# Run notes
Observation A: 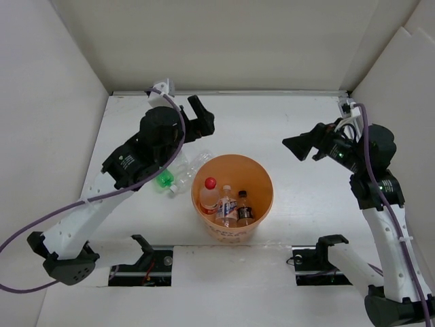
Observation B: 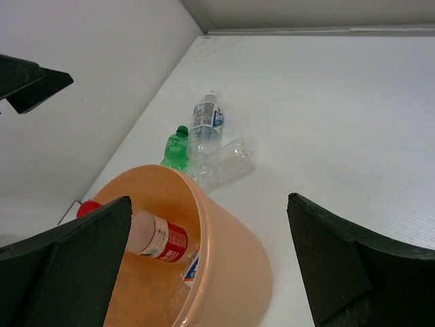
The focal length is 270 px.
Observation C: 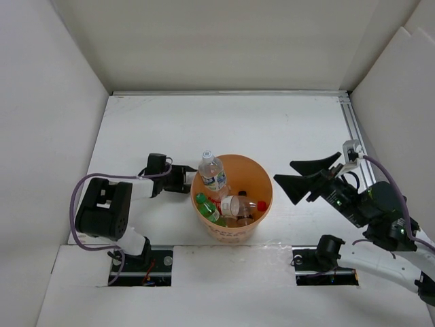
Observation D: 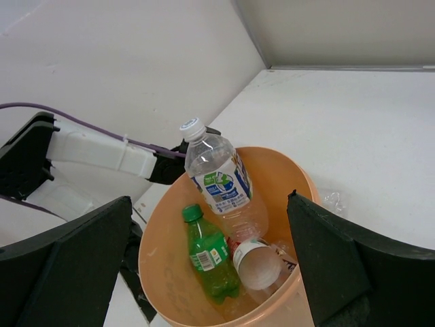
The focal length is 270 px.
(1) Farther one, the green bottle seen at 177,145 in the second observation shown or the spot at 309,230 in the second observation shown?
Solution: The green bottle seen at 177,145 in the second observation shown
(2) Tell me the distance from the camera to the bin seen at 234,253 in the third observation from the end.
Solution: 0.317m
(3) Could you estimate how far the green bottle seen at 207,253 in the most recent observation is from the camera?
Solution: 0.397m
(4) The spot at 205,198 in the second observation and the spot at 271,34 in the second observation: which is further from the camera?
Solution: The spot at 271,34 in the second observation
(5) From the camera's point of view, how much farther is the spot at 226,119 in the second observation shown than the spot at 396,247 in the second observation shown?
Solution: 0.608m
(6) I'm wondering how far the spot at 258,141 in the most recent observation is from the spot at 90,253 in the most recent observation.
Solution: 0.692m
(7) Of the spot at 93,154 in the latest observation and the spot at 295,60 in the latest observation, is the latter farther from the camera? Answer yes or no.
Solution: Yes
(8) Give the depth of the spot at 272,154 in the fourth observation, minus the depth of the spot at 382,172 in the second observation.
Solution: -0.084m
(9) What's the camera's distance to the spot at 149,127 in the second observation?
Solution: 0.843m
